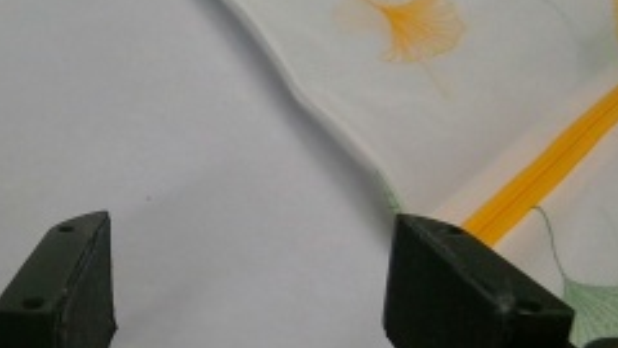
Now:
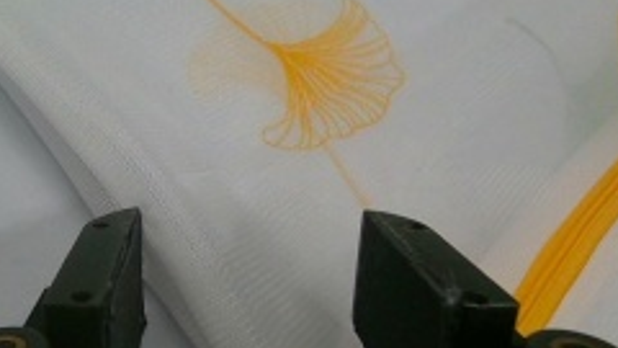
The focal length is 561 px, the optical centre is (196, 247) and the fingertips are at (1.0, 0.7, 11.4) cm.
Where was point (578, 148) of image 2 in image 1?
[585, 79]
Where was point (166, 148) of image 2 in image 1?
[324, 61]
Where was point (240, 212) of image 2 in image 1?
[371, 99]
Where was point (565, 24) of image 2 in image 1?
[577, 0]
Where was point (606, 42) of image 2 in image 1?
[604, 13]
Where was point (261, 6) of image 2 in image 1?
out of view
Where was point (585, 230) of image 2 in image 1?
[594, 132]
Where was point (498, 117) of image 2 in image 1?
[530, 57]
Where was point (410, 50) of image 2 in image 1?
[470, 12]
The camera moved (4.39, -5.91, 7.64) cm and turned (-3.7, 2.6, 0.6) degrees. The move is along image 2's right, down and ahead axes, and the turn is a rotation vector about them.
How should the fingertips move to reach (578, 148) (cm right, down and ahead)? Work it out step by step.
Same point in image 1: (585, 79)
Lens distortion: small
With the camera's turn undone = (585, 79) rotated by (3.7, -2.6, -0.6) degrees = (554, 40)
Shift in y = 40 - 148 = -108 px
Pixels from centre = 40 - 247 = -207 px
Depth = (focal length * move down - pixels from centre * move ahead) / shift = (561 * (-5.91) - (-207) * 7.64) / (-108) = (-3315.51 - (-1581.48)) / (-108) = -1734.03 / (-108) = 16.1 cm
Right of the camera = (x - centre x) * depth / focal length = (578 - 196) * 16.1 / 561 = 11.0 cm
Down from the camera = (y - centre y) * depth / focal length = (148 - 247) * 16.1 / 561 = -2.8 cm
From the fingertips = (right, down, depth) - fingertips = (11.0, -2.8, 16.1) - (1.0, 0.7, 11.4) = (10.0, -3.5, 4.7) cm
Would the fingertips close on that exact spot? no
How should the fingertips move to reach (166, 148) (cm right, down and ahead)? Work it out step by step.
Same point in image 1: (324, 61)
Lens distortion: small
With the camera's turn undone = (324, 61) rotated by (3.7, -2.6, -0.6) degrees = (298, 21)
Shift in x = 298 - 166 = 132 px
Pixels from centre = 298 - 196 = 102 px
Depth = (focal length * move right - pixels from centre * move ahead) / shift = (561 * 4.39 - 102 * 7.64) / 132 = (2462.79 - 779.28) / 132 = 1683.51 / 132 = 12.8 cm
Right of the camera = (x - centre x) * depth / focal length = (166 - 196) * 12.8 / 561 = -0.7 cm
Down from the camera = (y - centre y) * depth / focal length = (148 - 247) * 12.8 / 561 = -2.3 cm
From the fingertips = (right, down, depth) - fingertips = (-0.7, -2.3, 12.8) - (1.0, 0.7, 11.4) = (-1.7, -3.0, 1.4) cm
Would the fingertips close on that exact spot? no
